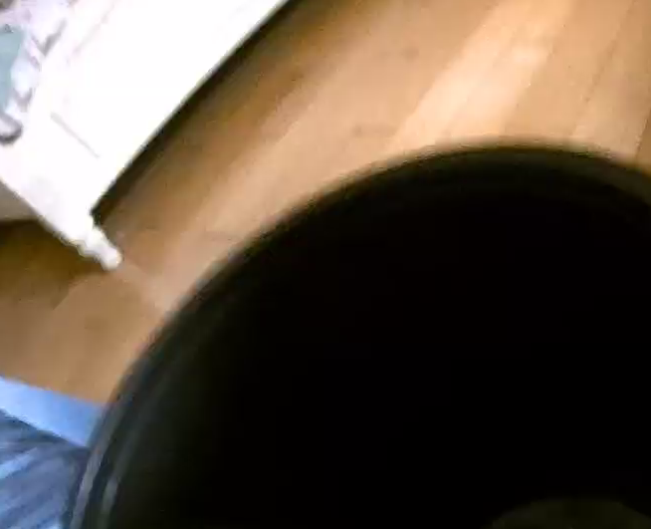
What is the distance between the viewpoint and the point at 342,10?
1963 millimetres

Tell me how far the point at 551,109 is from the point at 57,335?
1335mm

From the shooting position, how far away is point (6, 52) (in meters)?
1.296

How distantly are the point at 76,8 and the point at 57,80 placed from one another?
20.1 cm

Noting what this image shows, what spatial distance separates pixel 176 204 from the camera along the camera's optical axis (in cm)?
162.7

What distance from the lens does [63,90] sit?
142.6cm

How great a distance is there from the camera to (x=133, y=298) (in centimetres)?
142.7

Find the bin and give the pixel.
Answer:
(458,392)

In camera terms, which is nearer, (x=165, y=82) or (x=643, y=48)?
(x=643, y=48)

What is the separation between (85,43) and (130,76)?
0.162 m

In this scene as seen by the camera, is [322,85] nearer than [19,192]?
No

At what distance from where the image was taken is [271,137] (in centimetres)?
155.6

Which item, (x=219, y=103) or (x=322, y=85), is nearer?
(x=322, y=85)

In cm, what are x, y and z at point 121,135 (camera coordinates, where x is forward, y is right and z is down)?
(156.7, -52.9, -36.1)

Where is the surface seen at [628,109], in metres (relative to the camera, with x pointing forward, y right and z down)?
(0.937, 0.501, -0.288)

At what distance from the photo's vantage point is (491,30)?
1353mm

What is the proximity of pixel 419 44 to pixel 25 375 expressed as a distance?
1356 mm

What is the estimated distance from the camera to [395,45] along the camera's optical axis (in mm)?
1557
